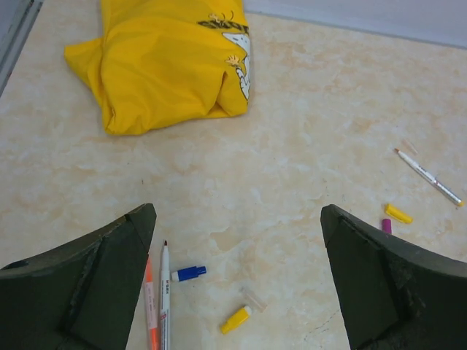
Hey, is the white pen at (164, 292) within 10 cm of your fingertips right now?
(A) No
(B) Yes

(A) No

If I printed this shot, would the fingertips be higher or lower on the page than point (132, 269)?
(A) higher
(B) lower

(A) higher

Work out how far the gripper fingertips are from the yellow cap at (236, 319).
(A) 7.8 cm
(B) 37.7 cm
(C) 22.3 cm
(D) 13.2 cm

(C) 22.3 cm

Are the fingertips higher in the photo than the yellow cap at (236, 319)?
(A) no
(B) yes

(B) yes

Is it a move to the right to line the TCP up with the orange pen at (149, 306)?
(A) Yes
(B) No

(B) No

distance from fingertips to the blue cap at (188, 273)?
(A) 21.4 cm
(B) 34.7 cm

(A) 21.4 cm

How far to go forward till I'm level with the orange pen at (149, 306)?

1.0 cm

